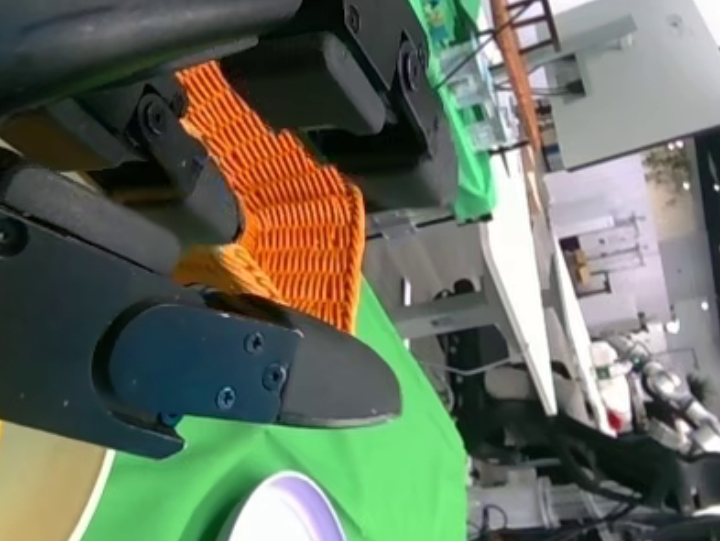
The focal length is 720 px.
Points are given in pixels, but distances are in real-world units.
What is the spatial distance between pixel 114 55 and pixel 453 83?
1064mm

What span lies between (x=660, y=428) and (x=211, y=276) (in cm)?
349.3

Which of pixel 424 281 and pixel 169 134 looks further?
pixel 424 281

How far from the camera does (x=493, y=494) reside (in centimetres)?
301.7

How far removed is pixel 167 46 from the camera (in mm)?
72

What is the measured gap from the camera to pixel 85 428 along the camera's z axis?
93 millimetres

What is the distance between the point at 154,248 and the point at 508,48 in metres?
1.164

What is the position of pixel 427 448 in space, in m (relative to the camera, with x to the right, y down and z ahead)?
(0.079, 0.208, 0.868)

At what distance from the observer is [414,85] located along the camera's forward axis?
143 millimetres

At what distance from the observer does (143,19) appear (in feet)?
0.221

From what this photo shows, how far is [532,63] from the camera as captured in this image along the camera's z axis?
1.668m

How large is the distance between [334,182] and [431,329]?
1.069m

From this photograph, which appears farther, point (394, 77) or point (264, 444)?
point (264, 444)

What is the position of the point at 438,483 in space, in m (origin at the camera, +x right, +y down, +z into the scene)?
(0.093, 0.252, 0.881)

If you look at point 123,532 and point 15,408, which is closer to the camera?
point 15,408

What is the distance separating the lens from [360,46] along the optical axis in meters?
0.121

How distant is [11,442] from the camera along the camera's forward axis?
0.267m
